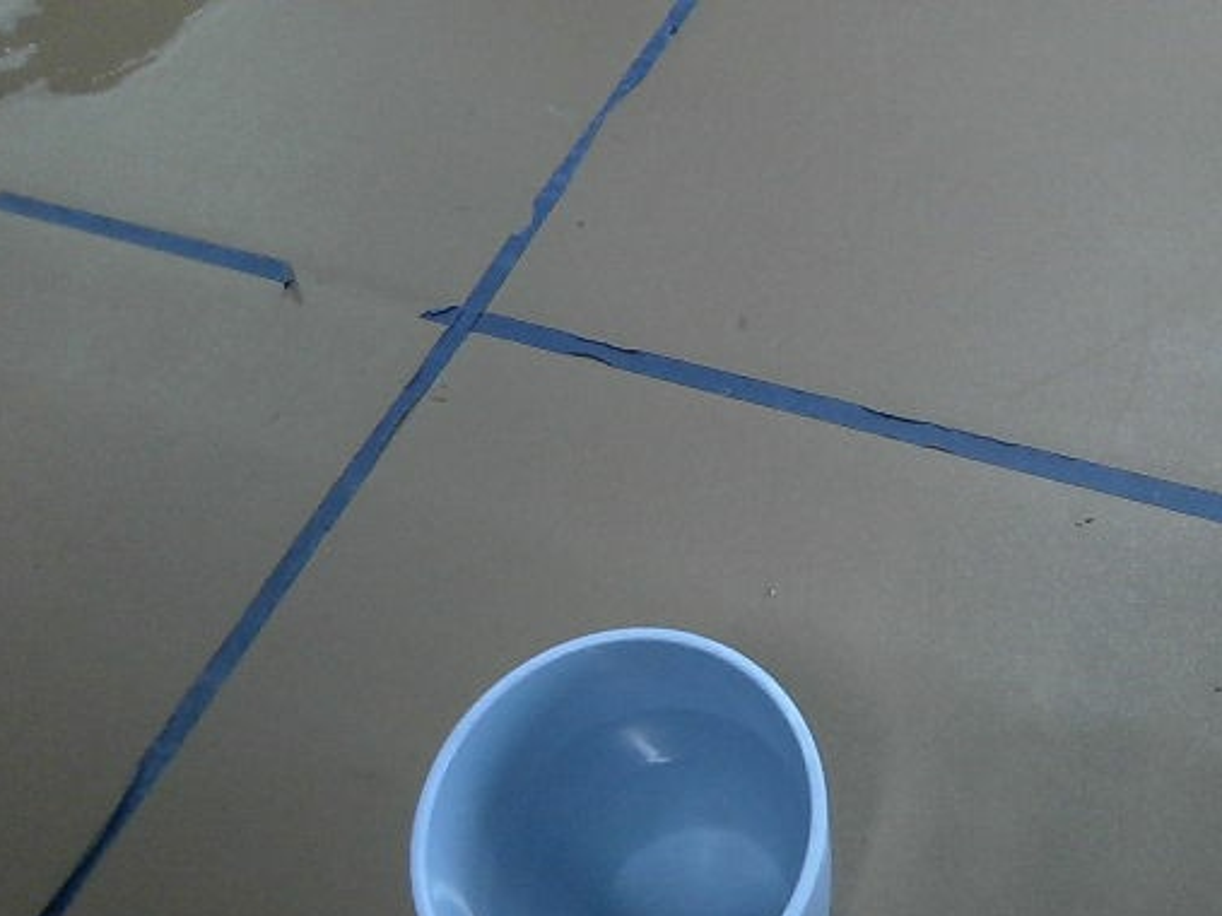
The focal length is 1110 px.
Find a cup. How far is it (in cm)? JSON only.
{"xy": [620, 861], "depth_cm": 28.2}
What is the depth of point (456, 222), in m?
0.449
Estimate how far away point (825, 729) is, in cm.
32.2
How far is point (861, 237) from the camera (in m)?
0.417
